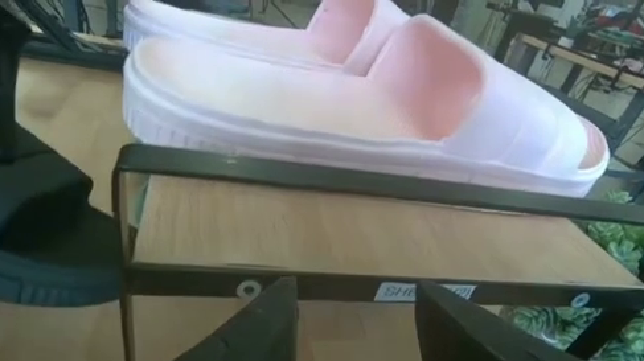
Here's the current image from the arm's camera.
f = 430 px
Tell me the sideways distance I'd have to cover to line up with the black rubber slide sandal seen at (1, 237). Use a full sentence.
The lateral offset of the black rubber slide sandal seen at (1, 237) from the gripper fingertips is 141 mm to the left.
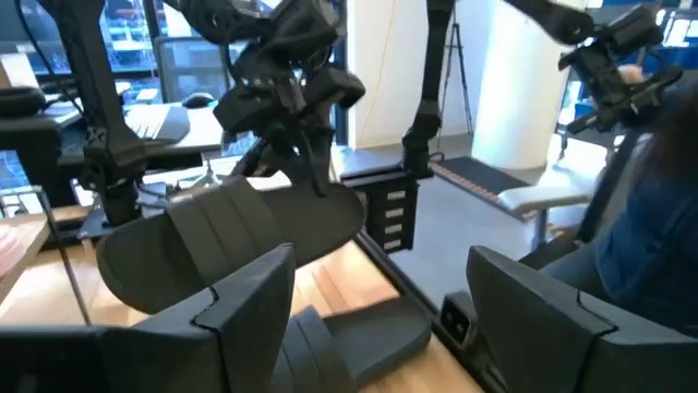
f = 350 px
Tell me the sideways distance I'd have to cover to line up with the black rubber slide sandal seen at (176, 250). Use a full sentence.
The lateral offset of the black rubber slide sandal seen at (176, 250) from the gripper fingertips is 163 mm to the left.
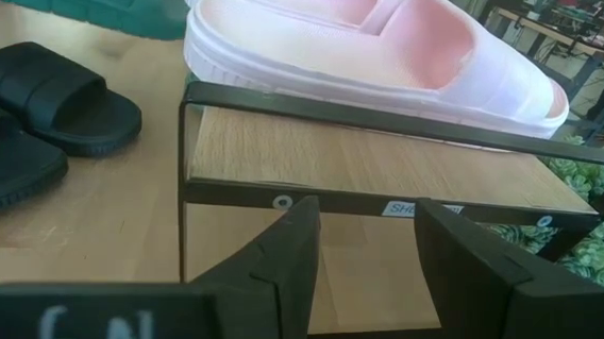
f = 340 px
Tell me the sideways distance I'd have to cover to line up with the black rubber slide sandal seen at (46, 88). Use a full sentence.
The lateral offset of the black rubber slide sandal seen at (46, 88) from the gripper fingertips is 256 mm to the left.
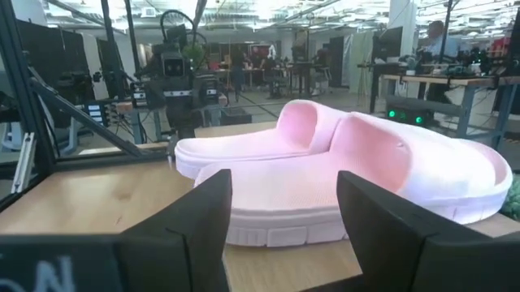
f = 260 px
Tell me the sideways distance I'd have to cover to line up with the slide seen at (301, 136). Use a full sentence.
The lateral offset of the slide seen at (301, 136) from the gripper fingertips is 33 mm to the right.
